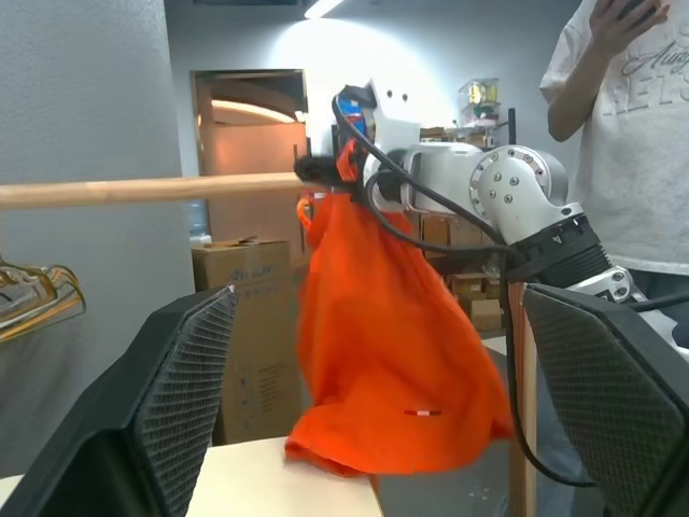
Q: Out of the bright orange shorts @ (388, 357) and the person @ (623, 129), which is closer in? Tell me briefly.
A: The bright orange shorts, I think.
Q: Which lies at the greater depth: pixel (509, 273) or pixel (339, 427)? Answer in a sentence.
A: Pixel (339, 427) sits farther back.
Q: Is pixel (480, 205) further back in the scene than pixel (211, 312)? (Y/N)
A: Y.
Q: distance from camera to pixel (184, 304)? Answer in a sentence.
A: Its depth is about 3.3 in.
